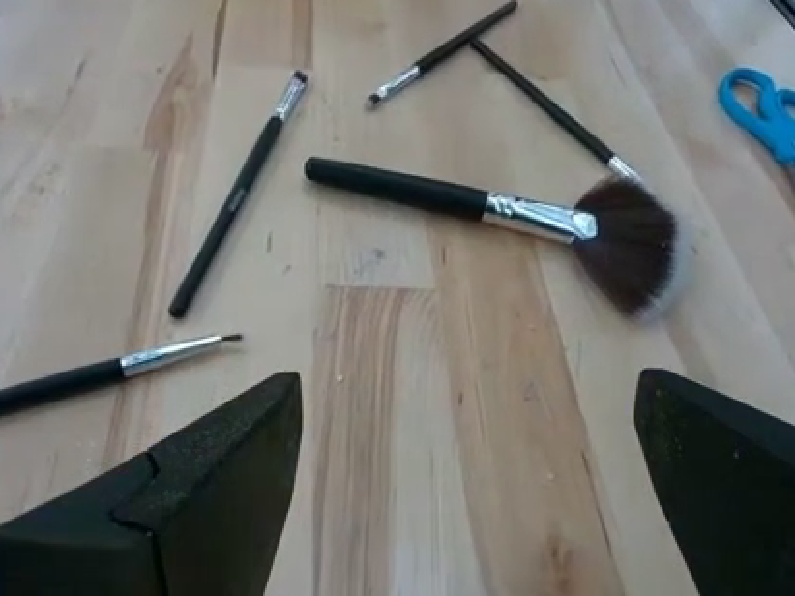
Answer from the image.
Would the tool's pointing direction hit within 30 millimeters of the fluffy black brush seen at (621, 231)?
Nope.
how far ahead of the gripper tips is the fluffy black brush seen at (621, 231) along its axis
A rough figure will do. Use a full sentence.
To be level with the fluffy black brush seen at (621, 231), the gripper must still advance 14 centimeters.
